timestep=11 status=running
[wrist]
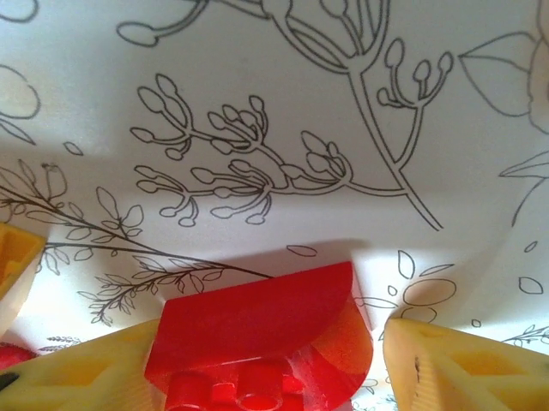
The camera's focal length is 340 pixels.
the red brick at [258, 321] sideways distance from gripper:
Left 0.5 cm.
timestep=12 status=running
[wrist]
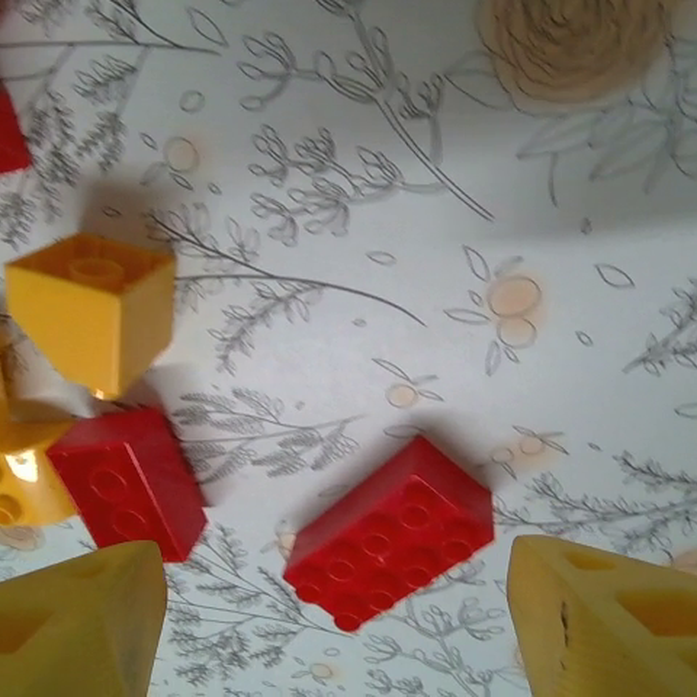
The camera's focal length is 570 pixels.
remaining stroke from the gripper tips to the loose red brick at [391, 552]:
5.4 cm.
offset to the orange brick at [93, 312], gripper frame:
Left 5.8 cm, up 2.1 cm, forward 5.9 cm.
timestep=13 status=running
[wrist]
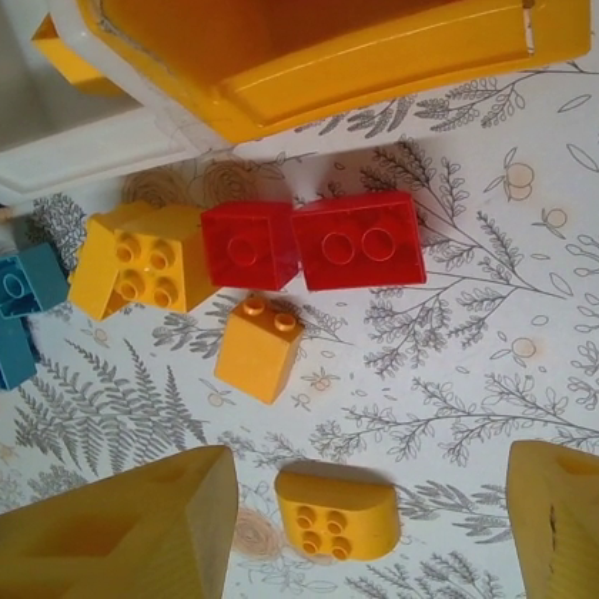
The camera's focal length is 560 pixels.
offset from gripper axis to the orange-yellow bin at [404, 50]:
Right 1.1 cm, up 5.8 cm.
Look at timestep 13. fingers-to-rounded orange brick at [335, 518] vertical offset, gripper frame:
Down 15.1 cm.
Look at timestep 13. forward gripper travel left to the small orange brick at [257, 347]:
13.7 cm.
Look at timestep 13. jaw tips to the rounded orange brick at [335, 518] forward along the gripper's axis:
11.6 cm.
